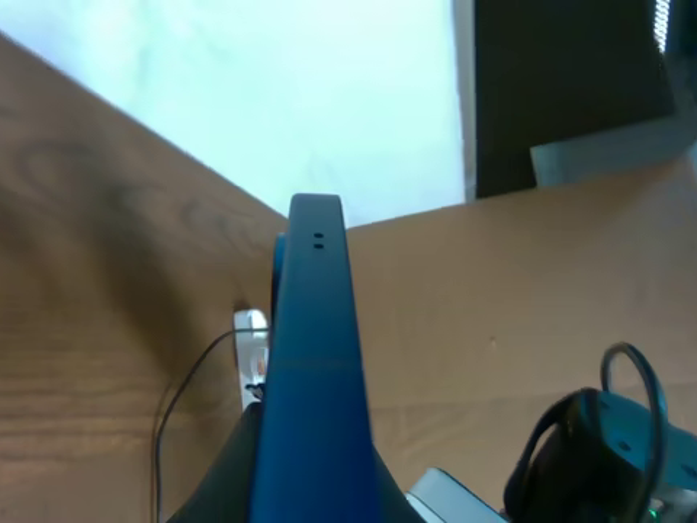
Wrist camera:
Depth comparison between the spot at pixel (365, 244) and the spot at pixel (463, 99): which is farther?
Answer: spot at pixel (365, 244)
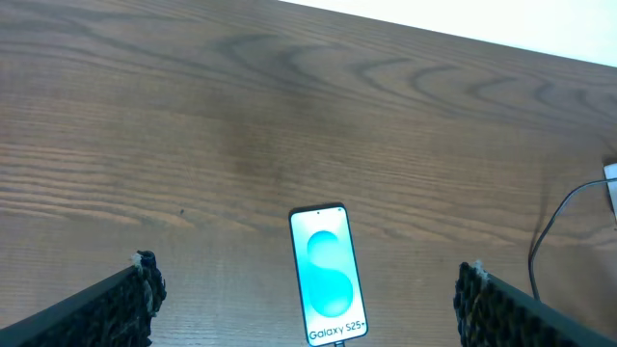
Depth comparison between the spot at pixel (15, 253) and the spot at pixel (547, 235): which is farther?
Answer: spot at pixel (547, 235)
